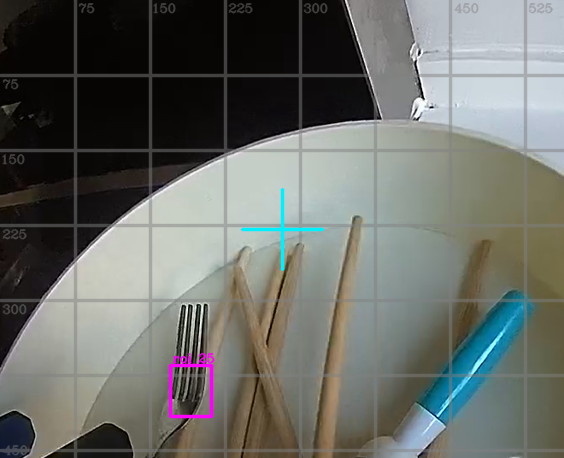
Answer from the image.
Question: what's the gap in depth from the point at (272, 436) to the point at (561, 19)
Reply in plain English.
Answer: Along the optical axis, the point at (561, 19) is offset behind the point at (272, 436) by 88 mm.

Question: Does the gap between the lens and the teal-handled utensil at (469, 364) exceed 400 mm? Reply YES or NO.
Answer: NO

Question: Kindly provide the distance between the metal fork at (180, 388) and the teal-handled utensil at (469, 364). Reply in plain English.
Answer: The vector from the metal fork at (180, 388) to the teal-handled utensil at (469, 364) has a length of 133 mm.

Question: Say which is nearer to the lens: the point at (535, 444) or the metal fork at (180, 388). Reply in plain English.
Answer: From the camera's viewpoint, the closer of the point at (535, 444) and the metal fork at (180, 388) is the point at (535, 444).

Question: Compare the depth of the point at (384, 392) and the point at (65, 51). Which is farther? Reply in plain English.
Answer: Between the point at (384, 392) and the point at (65, 51), the object deeper in the scene is the point at (65, 51).

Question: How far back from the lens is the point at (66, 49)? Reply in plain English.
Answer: The estimated depth of the point at (66, 49) from the camera is 396 mm.

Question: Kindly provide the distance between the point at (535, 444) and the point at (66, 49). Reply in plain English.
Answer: From the point at (535, 444) to the point at (66, 49) it is 429 mm.

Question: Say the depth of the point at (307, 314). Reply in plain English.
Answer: Looking through the camera, the point at (307, 314) is about 241 mm away.

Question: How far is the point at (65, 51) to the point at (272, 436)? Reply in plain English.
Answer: The real-world distance between the point at (65, 51) and the point at (272, 436) is approximately 356 mm.

